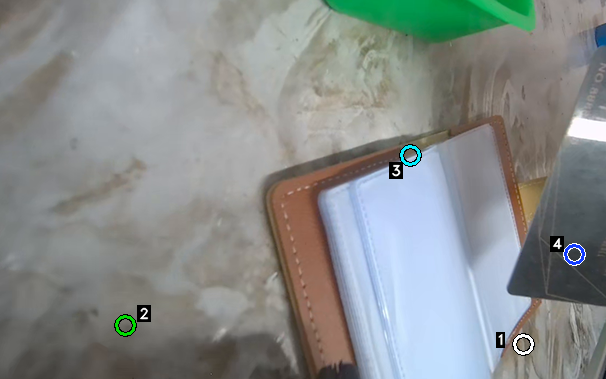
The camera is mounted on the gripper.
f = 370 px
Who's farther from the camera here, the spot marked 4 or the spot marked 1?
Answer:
spot marked 1
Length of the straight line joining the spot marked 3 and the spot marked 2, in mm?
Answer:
100
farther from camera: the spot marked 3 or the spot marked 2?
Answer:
spot marked 3
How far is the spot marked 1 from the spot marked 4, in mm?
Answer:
92
